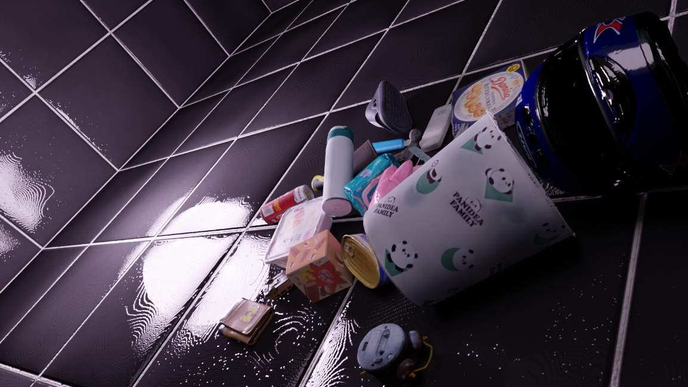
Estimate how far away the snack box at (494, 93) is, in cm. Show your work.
Edges: (452, 114), (527, 79)
True span across the line of sight ≈ 18.4 cm
Span in pixels = √((527 − 452)² + (114 − 79)²) = 83 px
Focal length ≈ 550 px
Depth = focal length × true span ÷ span in pixels = 550 × 18.4 ÷ 83 = 121.9 cm
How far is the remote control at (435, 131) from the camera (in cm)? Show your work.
Edges: (447, 103), (426, 152)
True span across the line of sight ≈ 12.3 cm
Span in pixels = √((447 − 426)² + (152 − 103)²) = 53 px
Depth = focal length × true span ÷ span in pixels = 550 × 12.3 ÷ 53 = 127.6 cm
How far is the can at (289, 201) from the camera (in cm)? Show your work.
Edges: (262, 219), (312, 190)
True span across the line of sight ≈ 14.5 cm
Span in pixels = √((312 − 262)² + (219 − 190)²) = 58 px
Depth = focal length × true span ÷ span in pixels = 550 × 14.5 ÷ 58 = 137.5 cm
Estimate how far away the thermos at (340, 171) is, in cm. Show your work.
Edges: (340, 125), (336, 217)
True span across the line of sight ≈ 20.9 cm
Span in pixels = √((340 − 336)² + (217 − 125)²) = 92 px
Depth = focal length × true span ÷ span in pixels = 550 × 20.9 ÷ 92 = 124.9 cm
